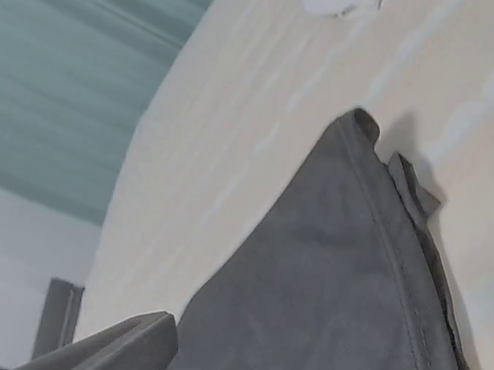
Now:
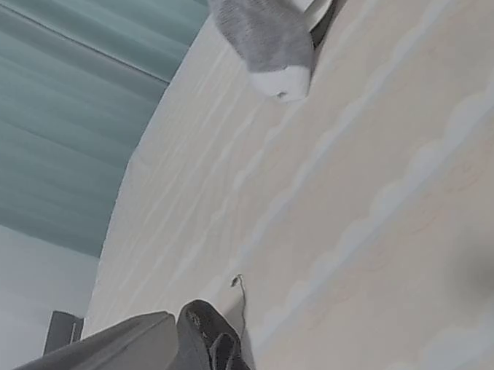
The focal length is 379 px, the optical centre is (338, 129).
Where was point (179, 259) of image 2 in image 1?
[213, 196]
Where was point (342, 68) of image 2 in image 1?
out of view
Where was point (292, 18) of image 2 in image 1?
out of view
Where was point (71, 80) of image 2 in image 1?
[84, 41]
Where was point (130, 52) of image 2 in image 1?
[146, 14]
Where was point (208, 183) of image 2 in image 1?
[249, 115]
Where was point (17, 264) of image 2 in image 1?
[18, 228]
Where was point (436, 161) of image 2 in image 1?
out of view
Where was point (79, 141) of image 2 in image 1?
[88, 104]
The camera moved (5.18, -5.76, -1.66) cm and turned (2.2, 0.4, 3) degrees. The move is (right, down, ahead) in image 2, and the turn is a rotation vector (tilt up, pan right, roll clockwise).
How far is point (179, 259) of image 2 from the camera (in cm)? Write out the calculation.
Same point in image 1: (213, 196)
Lens distortion: too large to triangulate
Estimated depth ≈ 41.5 cm
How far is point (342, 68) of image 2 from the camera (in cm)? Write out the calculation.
Same point in image 1: out of view, so can't triangulate
Estimated depth ≈ 27.6 cm
